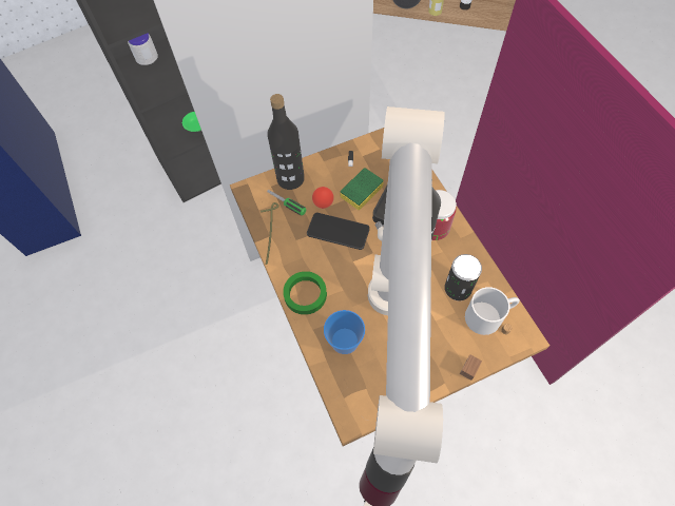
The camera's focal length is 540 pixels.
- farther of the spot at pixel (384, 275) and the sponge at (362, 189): the sponge at (362, 189)
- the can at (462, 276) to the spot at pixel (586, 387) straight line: 4 feet
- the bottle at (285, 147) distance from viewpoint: 4 feet
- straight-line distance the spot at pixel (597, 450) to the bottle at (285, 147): 5 feet
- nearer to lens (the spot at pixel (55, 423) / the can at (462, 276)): the can at (462, 276)
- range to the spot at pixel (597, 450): 6 feet
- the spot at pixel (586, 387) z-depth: 7 feet
